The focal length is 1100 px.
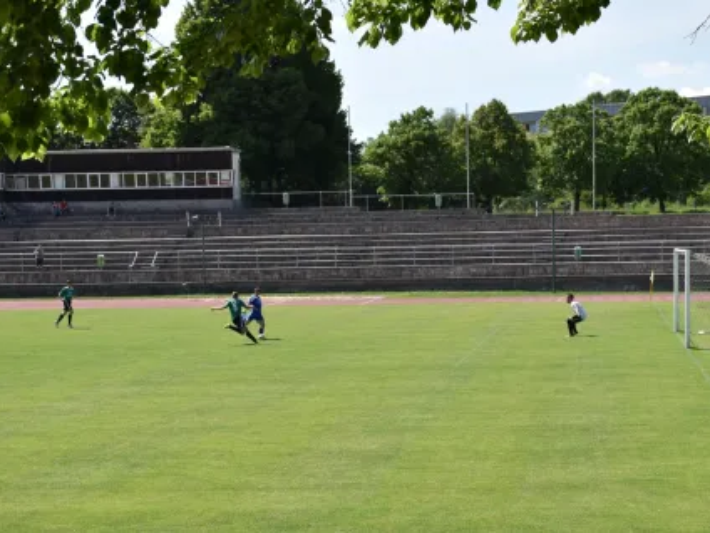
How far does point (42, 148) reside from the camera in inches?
323

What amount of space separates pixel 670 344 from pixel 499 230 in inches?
1557

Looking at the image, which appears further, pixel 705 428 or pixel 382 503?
pixel 705 428

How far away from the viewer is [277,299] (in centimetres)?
5762

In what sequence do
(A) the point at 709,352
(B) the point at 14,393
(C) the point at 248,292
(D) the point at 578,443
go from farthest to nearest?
(C) the point at 248,292 > (A) the point at 709,352 > (B) the point at 14,393 > (D) the point at 578,443

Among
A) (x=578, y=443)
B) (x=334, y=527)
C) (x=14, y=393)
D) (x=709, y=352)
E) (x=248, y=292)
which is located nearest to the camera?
(x=334, y=527)

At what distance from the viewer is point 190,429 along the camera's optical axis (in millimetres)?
17455

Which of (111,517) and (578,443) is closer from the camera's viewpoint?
(111,517)

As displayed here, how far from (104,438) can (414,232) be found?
53654 mm

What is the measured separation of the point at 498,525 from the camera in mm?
11202

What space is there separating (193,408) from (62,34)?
43.7ft

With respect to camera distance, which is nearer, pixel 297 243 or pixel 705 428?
pixel 705 428

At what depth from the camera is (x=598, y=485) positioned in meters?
12.8

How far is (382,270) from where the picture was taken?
62.4 m

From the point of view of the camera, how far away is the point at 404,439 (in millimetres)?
16086

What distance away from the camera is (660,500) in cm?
1208

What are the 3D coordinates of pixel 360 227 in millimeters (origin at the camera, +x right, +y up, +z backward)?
(381, 2549, -71313)

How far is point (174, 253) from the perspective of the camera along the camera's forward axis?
6733 cm

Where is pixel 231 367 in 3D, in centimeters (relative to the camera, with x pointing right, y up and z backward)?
(-294, -242, -2630)

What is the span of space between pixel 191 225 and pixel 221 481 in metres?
59.7

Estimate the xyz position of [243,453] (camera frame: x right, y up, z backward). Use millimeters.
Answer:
(-1550, -2600, -15348)

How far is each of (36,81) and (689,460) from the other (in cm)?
1022

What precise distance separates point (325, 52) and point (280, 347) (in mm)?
21758
